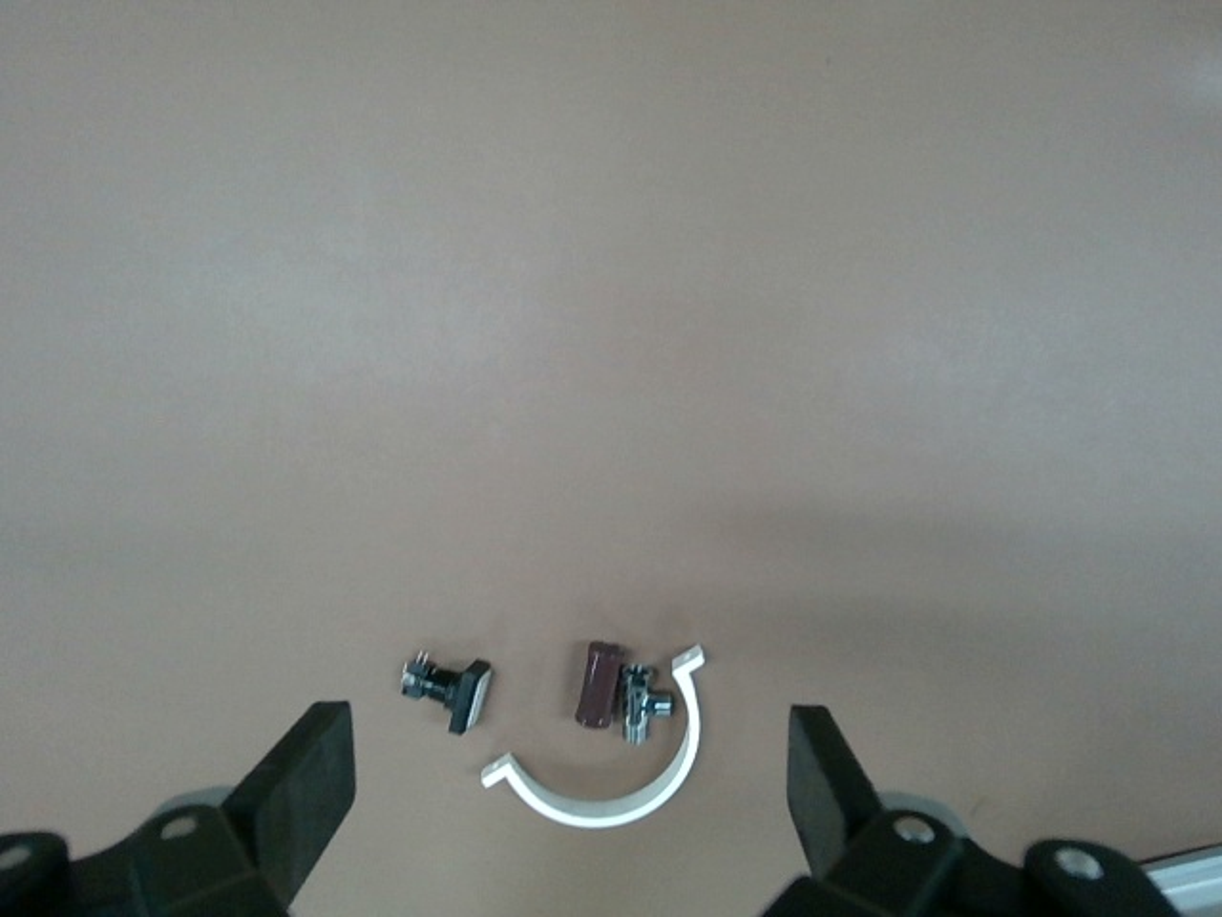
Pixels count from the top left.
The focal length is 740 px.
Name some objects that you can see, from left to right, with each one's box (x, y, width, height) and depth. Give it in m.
1. black metal bolt: [401, 651, 92, 83], 0.560 m
2. white curved plastic part: [481, 646, 224, 183], 0.581 m
3. dark brown cylinder: [575, 642, 51, 88], 0.564 m
4. metal connector fitting: [621, 665, 53, 80], 0.571 m

